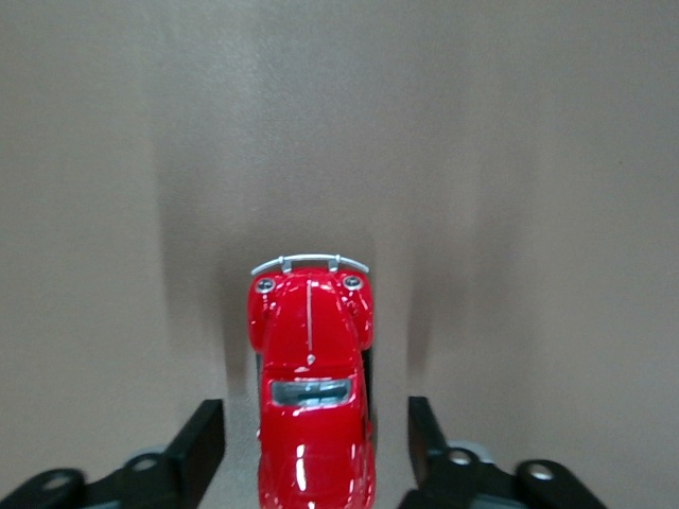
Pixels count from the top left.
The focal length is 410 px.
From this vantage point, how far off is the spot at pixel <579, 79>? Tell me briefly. About 6.1 inches.
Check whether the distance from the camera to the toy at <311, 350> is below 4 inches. nope
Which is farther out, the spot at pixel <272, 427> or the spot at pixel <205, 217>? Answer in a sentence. The spot at pixel <205, 217>, it's more distant.
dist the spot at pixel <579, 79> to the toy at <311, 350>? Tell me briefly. About 5.6 inches, straight-line.
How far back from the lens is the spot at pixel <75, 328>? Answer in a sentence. That's 6.2 inches.
